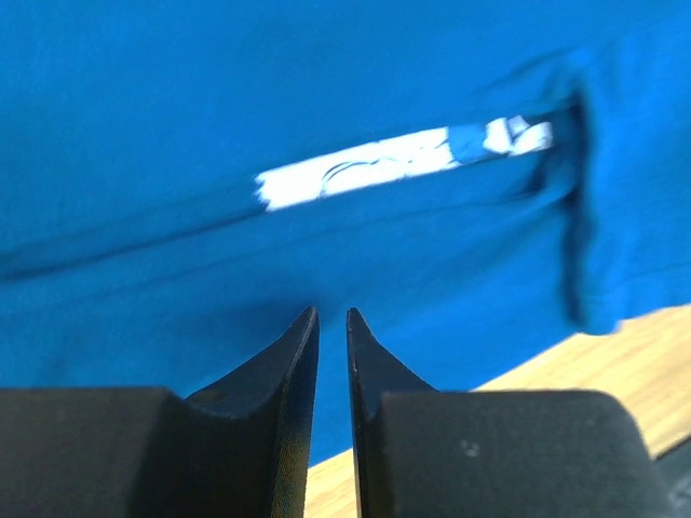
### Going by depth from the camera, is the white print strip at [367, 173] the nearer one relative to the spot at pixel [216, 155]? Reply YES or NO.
NO

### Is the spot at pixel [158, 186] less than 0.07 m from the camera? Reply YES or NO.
NO

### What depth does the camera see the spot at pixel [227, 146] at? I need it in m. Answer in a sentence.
The z-distance from the camera to the spot at pixel [227, 146] is 0.138 m.

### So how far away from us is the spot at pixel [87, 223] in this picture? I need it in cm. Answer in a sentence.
The spot at pixel [87, 223] is at a depth of 13.2 cm.

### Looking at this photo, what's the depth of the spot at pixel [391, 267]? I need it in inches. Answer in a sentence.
Along the camera's viewing axis, the spot at pixel [391, 267] is 6.8 in out.

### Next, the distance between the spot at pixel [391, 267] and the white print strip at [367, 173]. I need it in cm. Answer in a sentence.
The actual distance between the spot at pixel [391, 267] and the white print strip at [367, 173] is close to 3.9 cm.

